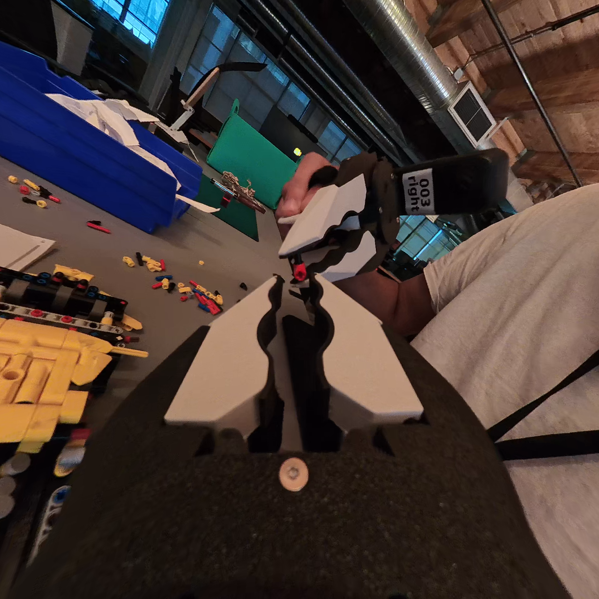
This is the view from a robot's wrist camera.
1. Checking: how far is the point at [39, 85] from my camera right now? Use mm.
About 422 millimeters
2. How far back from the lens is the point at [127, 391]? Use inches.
About 7.9 inches
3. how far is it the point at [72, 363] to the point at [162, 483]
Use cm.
About 12.1 centimeters
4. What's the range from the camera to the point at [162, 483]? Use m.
About 0.048 meters
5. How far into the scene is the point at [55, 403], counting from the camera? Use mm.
About 113 millimeters
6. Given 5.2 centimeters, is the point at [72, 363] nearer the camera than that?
No
